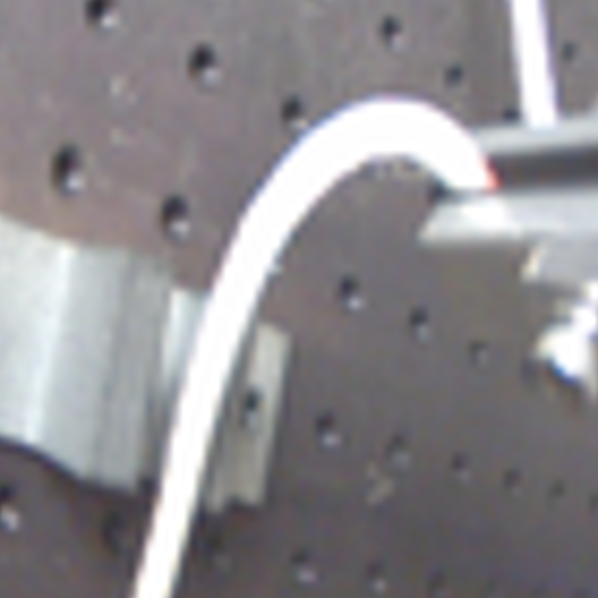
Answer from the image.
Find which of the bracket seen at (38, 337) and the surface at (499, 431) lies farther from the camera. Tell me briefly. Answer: Probably the surface at (499, 431).
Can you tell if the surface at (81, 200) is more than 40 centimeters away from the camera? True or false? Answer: False
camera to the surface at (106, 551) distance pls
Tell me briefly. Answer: 17.3 centimeters or so.
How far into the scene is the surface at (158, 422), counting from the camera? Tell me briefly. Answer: I'd estimate 17.1 centimeters.
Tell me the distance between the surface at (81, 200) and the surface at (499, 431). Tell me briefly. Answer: They're about 13.3 centimeters apart.
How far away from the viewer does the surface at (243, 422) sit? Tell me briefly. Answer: It's roughly 19.2 centimeters from the lens.
